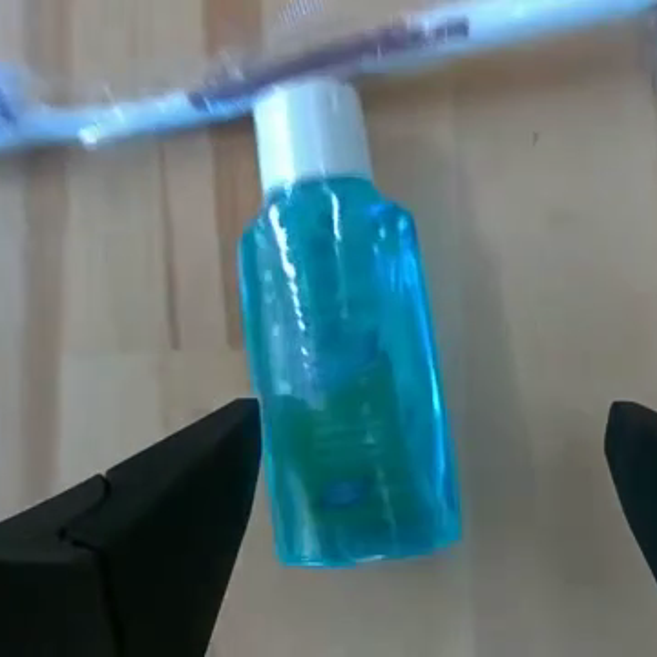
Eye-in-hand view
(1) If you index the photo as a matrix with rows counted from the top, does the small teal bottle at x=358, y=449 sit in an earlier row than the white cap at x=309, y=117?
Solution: no
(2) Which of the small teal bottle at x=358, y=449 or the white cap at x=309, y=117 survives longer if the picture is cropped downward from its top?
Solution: the small teal bottle
